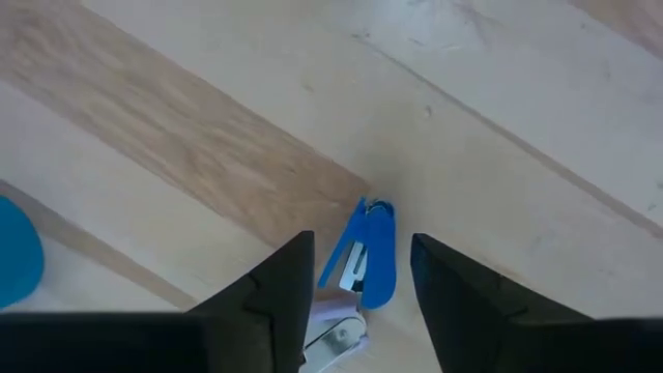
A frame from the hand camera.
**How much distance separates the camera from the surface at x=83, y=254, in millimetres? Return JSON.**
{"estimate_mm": 160}

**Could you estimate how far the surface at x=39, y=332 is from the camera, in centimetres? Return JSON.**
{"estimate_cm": 3.6}

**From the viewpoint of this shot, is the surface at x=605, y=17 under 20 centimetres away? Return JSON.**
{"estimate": true}

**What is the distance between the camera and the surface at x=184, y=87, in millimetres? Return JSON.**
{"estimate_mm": 134}

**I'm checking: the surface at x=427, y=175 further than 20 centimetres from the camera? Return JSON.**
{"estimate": false}

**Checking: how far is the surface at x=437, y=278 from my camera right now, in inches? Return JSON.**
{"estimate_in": 3.3}

